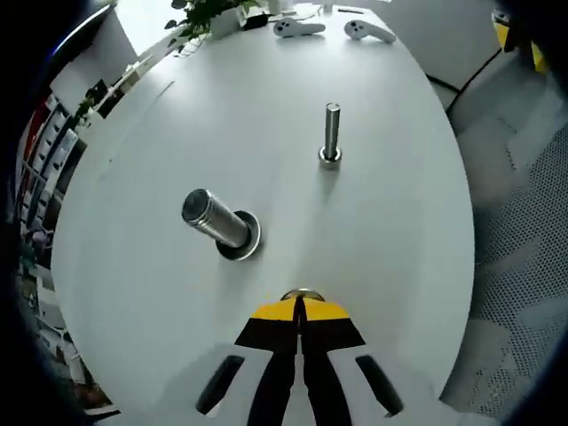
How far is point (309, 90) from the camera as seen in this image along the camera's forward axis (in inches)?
8.12

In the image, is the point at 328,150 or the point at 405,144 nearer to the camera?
the point at 328,150

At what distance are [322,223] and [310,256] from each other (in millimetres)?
28

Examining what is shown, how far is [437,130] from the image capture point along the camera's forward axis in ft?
0.55

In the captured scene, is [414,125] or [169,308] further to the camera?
[414,125]

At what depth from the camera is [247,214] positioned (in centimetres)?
13.6

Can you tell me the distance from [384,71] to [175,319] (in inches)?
17.14

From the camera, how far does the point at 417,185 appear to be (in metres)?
0.15

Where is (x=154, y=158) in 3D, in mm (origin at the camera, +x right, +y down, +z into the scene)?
(-202, -82, 203)

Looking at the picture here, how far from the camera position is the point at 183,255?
0.15 m

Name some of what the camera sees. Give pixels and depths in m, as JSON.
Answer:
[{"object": "white table", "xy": [152, 169], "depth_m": 0.195}, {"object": "thick threaded stud", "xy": [215, 220], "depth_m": 0.088}, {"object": "thinner bolt", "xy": [331, 132], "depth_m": 0.121}]

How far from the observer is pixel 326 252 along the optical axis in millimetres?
136

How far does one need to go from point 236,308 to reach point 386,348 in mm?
121

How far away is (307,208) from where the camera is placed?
150 millimetres

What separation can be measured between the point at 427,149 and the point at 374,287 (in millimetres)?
155

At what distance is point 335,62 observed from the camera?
23.6 centimetres

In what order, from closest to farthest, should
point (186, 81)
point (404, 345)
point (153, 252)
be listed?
point (404, 345)
point (153, 252)
point (186, 81)

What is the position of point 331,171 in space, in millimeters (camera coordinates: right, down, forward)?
(31, -38, 159)
